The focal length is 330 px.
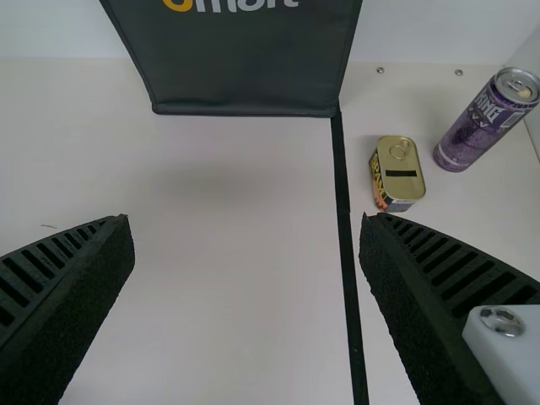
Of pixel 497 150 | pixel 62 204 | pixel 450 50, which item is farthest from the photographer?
pixel 450 50

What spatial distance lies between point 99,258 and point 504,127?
1.509 feet

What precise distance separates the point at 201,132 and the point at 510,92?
41.0cm

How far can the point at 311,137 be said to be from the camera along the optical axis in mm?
522

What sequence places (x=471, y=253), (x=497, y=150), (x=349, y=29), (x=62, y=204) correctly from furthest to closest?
(x=497, y=150) → (x=62, y=204) → (x=349, y=29) → (x=471, y=253)

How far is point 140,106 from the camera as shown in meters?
0.544

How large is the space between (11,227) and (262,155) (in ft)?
1.203

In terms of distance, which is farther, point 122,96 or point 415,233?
point 122,96

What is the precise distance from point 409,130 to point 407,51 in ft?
0.506

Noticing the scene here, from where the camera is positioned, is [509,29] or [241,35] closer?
[241,35]

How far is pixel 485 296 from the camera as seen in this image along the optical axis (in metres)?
0.074

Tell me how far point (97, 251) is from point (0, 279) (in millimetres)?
21

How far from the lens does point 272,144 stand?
20.31 inches

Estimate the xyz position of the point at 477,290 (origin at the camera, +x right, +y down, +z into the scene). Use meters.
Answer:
(0.046, 0.020, 0.073)

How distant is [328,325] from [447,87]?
17.93 inches

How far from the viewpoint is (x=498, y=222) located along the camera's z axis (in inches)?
18.46

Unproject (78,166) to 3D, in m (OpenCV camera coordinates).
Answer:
(-0.290, -0.054, 0.495)

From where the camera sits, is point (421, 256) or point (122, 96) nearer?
point (421, 256)

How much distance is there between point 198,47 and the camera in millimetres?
422

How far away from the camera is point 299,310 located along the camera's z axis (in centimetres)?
41.4

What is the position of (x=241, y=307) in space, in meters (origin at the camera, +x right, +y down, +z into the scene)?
(-0.036, 0.132, 0.414)

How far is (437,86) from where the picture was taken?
0.573m

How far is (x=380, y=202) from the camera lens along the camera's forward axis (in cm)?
45.6
